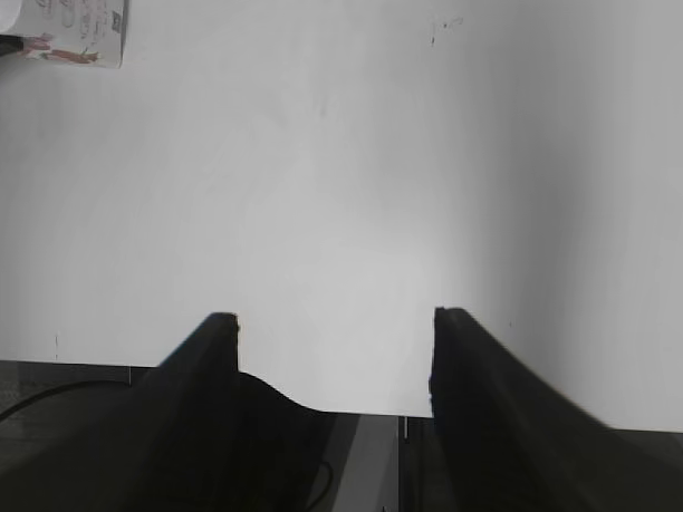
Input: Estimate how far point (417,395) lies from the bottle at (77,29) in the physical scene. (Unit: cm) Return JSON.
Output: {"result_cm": 29.0}
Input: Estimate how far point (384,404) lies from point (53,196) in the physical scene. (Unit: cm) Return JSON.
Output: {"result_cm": 25.9}
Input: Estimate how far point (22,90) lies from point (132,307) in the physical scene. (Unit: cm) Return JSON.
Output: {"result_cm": 16.0}
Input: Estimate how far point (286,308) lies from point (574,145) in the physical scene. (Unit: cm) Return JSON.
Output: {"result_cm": 19.8}
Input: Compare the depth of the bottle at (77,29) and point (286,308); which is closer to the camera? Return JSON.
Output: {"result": "bottle at (77,29)"}
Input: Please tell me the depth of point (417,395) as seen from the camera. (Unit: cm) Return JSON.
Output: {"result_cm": 34.8}
